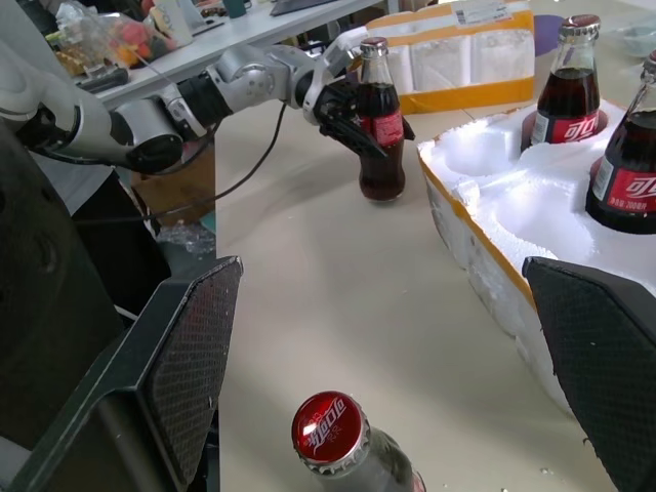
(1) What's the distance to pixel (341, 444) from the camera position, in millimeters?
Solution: Pixel (341, 444) sits about 138 mm away.
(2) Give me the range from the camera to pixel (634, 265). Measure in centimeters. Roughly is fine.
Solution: Looks like 27 cm.
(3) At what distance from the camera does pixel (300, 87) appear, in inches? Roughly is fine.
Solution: It's roughly 18 in from the lens.
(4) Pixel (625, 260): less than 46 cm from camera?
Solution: Yes
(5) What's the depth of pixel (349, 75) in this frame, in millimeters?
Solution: That's 447 mm.
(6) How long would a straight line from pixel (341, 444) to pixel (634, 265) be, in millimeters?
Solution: It's about 244 mm.
